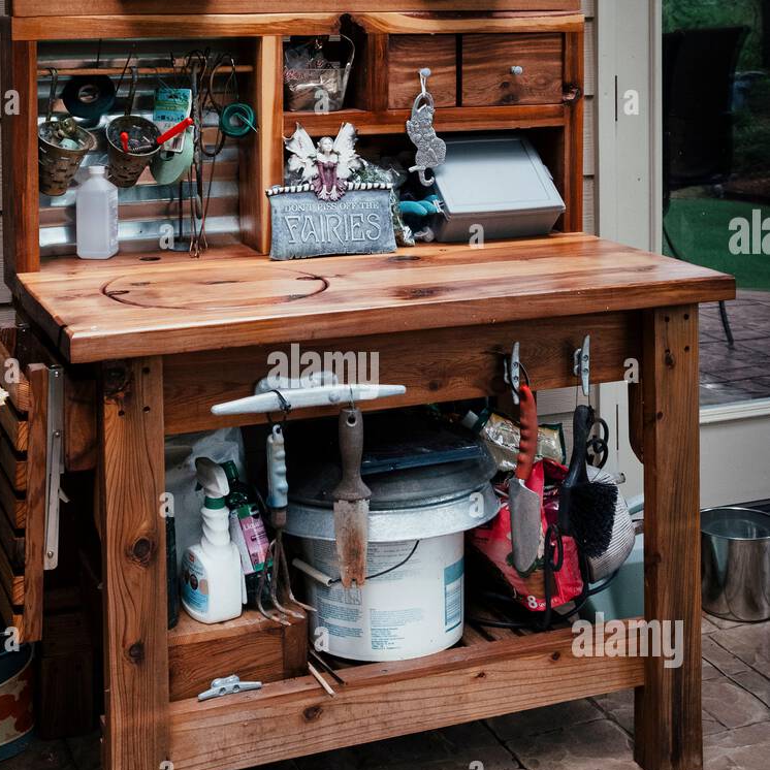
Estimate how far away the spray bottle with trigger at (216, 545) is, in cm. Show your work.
Endpoints: (214, 462), (213, 625)
Physical span: about 29.8 cm
Span in the image = sqrt((214 - 213)^2 + (625 - 462)^2) = 163 px
Focal length: about 1380 px
Depth = focal length * physical span / span in the image = 1380 * 29.8 / 163 = 252.3 cm
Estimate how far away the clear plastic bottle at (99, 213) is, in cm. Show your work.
Endpoints: (97, 165), (96, 261)
Physical span: about 18.8 cm
Span in the image = sqrt((97 - 96)^2 + (261 - 165)^2) = 96 px
Depth = focal length * physical span / span in the image = 1380 * 18.8 / 96 = 270.2 cm
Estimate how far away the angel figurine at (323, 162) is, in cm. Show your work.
Endpoints: (342, 125), (341, 196)
Physical span: about 14.2 cm
Span in the image = sqrt((342 - 341)^2 + (196 - 125)^2) = 71 px
Depth = focal length * physical span / span in the image = 1380 * 14.2 / 71 = 276.0 cm
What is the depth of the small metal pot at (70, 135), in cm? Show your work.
Endpoints: (55, 71), (55, 198)
Physical span: about 24.5 cm
Span in the image = 198 - 71 = 127 px
Depth = focal length * physical span / span in the image = 1380 * 24.5 / 127 = 266.2 cm
